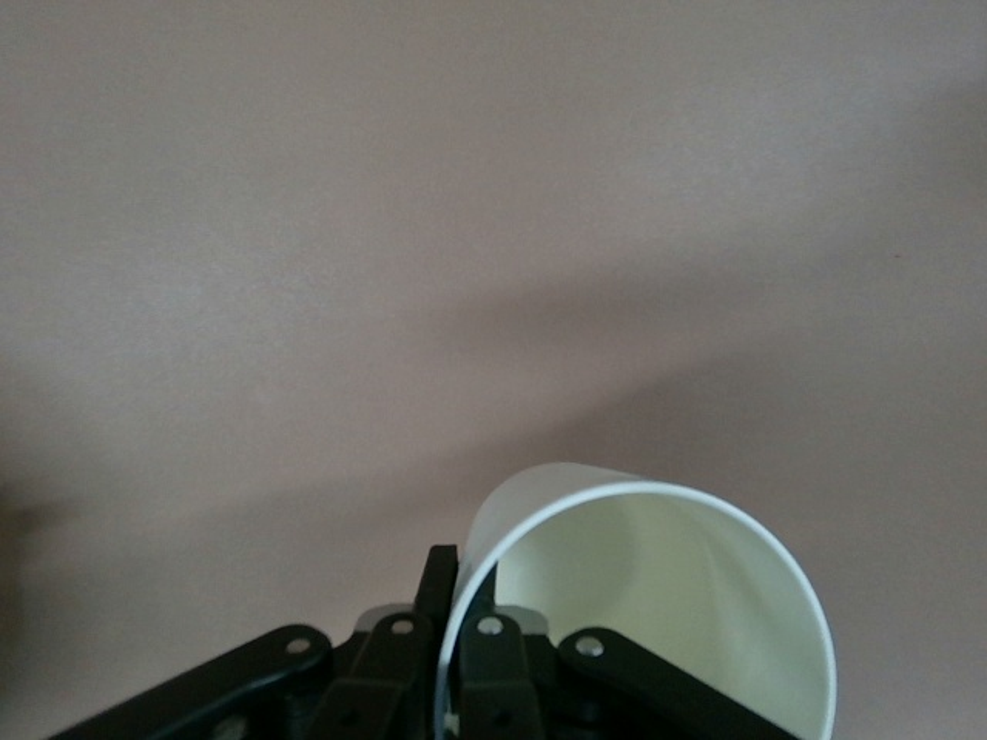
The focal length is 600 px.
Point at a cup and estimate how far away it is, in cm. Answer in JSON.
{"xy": [663, 563], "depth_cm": 18.9}
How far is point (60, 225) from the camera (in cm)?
27.3
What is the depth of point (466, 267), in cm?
29.5
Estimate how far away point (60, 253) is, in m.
0.274
